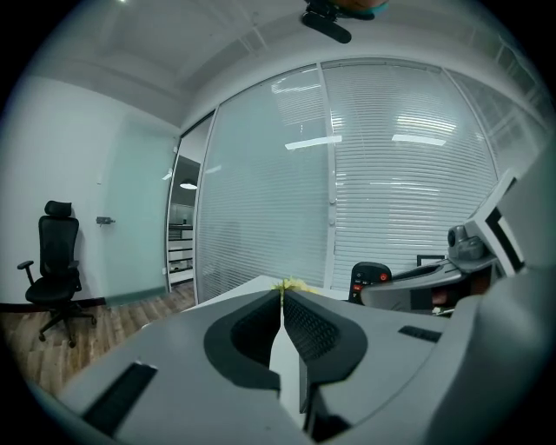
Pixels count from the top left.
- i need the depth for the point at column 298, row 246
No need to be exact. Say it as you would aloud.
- sixty-six centimetres
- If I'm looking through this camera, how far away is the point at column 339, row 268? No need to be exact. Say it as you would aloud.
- fifty-eight centimetres
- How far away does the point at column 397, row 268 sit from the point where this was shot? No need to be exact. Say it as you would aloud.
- forty-six centimetres
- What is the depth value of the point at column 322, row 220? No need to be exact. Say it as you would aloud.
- sixty-one centimetres
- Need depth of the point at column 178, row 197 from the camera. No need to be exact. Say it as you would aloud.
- one hundred sixty-five centimetres
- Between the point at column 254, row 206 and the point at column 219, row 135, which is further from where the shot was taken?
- the point at column 219, row 135
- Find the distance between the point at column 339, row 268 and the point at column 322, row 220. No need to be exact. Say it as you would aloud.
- twenty-five centimetres
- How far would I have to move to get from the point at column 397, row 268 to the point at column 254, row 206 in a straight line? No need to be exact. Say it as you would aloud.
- eighty-two centimetres
